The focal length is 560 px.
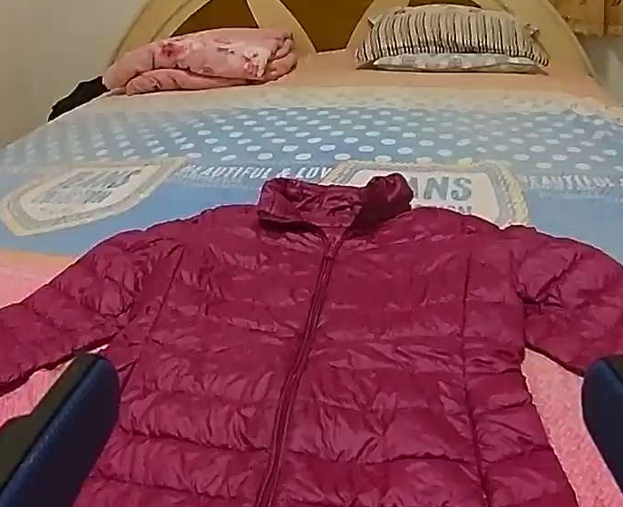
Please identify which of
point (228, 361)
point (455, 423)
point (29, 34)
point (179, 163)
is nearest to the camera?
point (455, 423)

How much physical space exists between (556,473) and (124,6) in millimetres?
2329

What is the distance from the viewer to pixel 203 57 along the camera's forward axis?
1.57 meters

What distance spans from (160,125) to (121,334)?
2.787ft

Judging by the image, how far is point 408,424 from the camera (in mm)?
403

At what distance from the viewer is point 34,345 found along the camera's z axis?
52.8cm

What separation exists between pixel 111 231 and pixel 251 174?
0.879 ft

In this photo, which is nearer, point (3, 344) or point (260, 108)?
point (3, 344)

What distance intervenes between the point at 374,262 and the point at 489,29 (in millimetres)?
1325

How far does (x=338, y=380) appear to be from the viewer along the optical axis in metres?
0.45

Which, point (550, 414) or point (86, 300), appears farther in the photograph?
point (86, 300)

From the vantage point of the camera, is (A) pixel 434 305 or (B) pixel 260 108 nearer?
(A) pixel 434 305

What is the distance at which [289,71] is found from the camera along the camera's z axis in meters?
1.74

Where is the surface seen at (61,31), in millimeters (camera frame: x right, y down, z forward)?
(-1147, -965, 2194)

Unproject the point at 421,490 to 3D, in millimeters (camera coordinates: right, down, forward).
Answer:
(72, 164, 355)

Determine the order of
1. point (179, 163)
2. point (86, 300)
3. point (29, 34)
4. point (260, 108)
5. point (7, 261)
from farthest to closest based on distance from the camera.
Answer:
point (29, 34) > point (260, 108) > point (179, 163) > point (7, 261) > point (86, 300)

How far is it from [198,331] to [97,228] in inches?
14.53

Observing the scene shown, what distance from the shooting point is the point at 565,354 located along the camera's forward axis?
46.1 cm

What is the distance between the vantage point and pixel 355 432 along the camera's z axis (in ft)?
1.32

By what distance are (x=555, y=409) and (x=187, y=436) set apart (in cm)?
29.1

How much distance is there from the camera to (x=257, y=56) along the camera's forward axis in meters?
1.58

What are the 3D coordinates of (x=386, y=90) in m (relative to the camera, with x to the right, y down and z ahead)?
(0.201, -0.437, 1.450)

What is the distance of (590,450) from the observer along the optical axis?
14.57 inches
